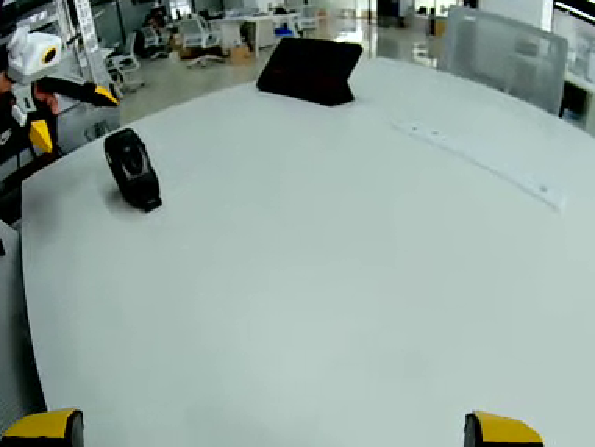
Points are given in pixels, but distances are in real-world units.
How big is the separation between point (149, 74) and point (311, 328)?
459.5cm

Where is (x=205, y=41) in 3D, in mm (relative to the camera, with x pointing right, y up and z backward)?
(-1207, 2531, -3941)

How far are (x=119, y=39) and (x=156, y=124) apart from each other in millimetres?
5495

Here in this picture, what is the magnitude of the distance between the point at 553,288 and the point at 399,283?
6.78 inches

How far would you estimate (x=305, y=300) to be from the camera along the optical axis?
10.26 inches

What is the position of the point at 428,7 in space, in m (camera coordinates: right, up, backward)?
(2.362, 3.860, -4.623)

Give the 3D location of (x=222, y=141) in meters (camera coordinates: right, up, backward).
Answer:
(-0.115, 0.129, -0.495)

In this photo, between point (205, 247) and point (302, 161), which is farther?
point (302, 161)

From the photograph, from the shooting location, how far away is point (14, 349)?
0.719 ft

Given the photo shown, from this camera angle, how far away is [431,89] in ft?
2.336

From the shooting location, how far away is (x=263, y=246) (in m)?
0.311

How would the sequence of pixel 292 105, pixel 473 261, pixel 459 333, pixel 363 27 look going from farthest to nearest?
1. pixel 363 27
2. pixel 292 105
3. pixel 473 261
4. pixel 459 333

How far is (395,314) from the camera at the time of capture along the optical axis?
0.246 m

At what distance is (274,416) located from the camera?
187 millimetres

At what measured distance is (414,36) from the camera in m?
4.813

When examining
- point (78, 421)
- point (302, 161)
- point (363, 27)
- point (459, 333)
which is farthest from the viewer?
point (363, 27)

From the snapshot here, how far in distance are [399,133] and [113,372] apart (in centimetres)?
49.3

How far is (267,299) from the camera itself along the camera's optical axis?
0.263 metres

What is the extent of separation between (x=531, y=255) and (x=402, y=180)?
18.0 cm

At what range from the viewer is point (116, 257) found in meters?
0.308

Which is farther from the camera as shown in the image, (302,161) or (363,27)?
(363,27)

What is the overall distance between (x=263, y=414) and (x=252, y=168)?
310mm

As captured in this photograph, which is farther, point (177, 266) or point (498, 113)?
point (498, 113)
